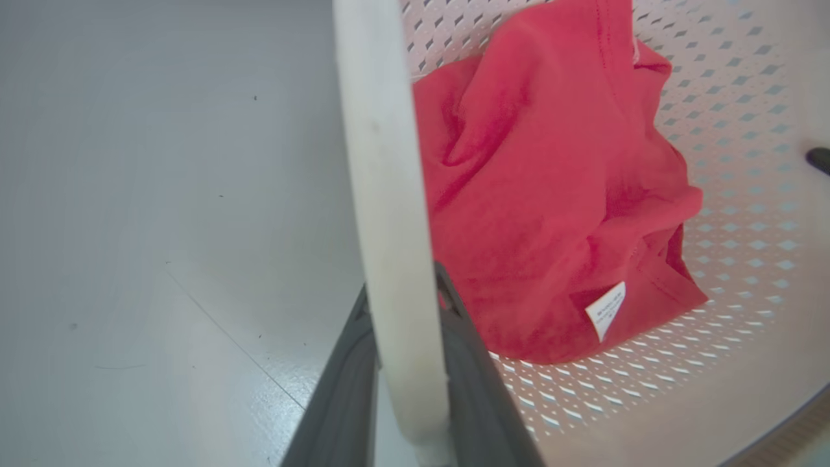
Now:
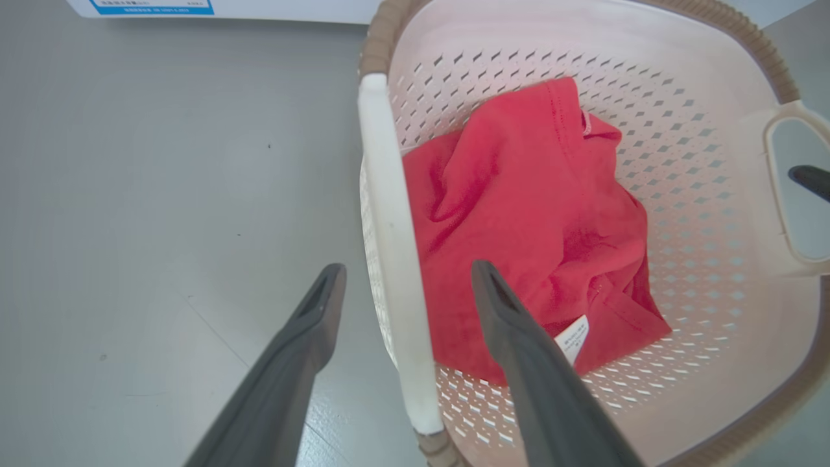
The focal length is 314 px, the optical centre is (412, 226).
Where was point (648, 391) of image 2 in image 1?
[686, 369]
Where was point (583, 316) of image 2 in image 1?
[622, 283]
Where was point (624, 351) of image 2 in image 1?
[654, 323]
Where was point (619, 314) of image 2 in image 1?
[653, 282]
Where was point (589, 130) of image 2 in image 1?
[637, 57]
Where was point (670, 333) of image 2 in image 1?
[704, 304]
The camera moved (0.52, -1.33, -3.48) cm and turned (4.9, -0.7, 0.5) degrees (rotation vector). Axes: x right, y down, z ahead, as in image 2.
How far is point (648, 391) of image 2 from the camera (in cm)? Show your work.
Same point in image 1: (686, 369)
Lens distortion: too large to triangulate
Depth by eye ≈ 18.2 cm
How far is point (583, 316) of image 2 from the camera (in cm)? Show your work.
Same point in image 1: (622, 283)
Lens distortion: small
With the camera's turn undone = (622, 283) rotated by (-4.9, 0.7, -0.5) degrees = (632, 310)
Disparity in x = 632 − 583 = 49 px
Pixels from centre = 632 − 412 = 220 px
Depth = (focal length × move right − pixels from centre × move ahead) ÷ disparity = (314 × 0.52 − 220 × (-3.48)) ÷ 49 = (163.28 − (-765.6)) ÷ 49 = 928.88 ÷ 49 = 19.0 cm
